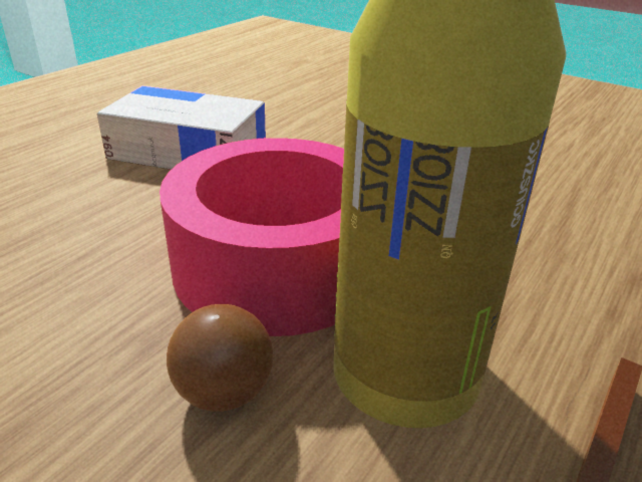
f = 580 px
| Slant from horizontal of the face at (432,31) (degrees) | 65° |
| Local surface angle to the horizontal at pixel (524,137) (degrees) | 89° |
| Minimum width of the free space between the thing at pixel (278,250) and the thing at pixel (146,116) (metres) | 0.045 m |
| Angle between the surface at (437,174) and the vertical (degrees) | 0° |
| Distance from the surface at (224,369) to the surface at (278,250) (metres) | 0.054 m |
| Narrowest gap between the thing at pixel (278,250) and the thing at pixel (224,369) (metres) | 0.015 m |
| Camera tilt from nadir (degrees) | 56° |
